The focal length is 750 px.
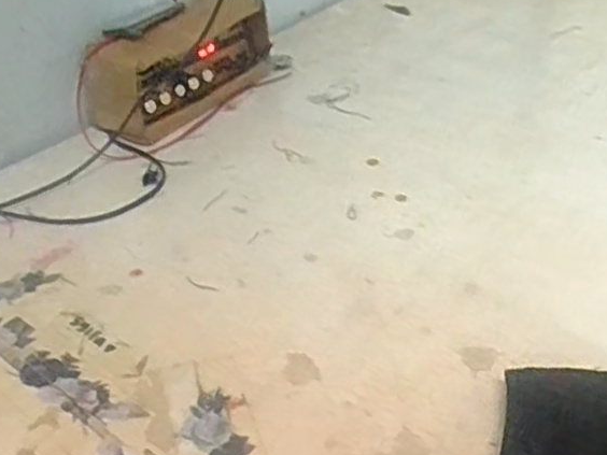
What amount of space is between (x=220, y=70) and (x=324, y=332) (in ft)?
1.14

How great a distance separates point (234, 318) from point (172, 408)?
0.08 metres

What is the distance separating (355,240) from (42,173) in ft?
0.91

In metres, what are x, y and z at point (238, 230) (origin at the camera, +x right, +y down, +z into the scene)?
(-0.049, 0.002, 0.560)

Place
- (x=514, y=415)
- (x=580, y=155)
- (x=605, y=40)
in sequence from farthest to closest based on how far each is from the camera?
1. (x=605, y=40)
2. (x=580, y=155)
3. (x=514, y=415)

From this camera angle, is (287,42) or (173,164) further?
(287,42)

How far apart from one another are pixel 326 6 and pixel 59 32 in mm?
368

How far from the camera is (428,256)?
524mm

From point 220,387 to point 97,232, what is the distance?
194mm

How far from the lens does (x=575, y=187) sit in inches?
22.84

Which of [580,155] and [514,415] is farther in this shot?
[580,155]

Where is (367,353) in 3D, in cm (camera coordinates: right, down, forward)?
(3.9, 7.7, 45.2)

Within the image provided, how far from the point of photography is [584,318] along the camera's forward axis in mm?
466

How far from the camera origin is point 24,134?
67.7 centimetres

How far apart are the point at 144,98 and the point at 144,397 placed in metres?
0.31

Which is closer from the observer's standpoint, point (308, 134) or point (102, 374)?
point (102, 374)

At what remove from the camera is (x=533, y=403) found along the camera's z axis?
1.279ft

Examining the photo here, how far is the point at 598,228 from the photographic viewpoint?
0.54 m

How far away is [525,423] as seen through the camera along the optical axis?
1.249ft

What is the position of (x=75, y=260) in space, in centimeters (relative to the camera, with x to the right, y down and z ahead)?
(-16.9, 2.5, 54.9)

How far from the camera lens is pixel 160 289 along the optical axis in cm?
51.3

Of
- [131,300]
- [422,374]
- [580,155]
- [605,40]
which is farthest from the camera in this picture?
[605,40]

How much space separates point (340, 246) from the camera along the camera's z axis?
54.0cm
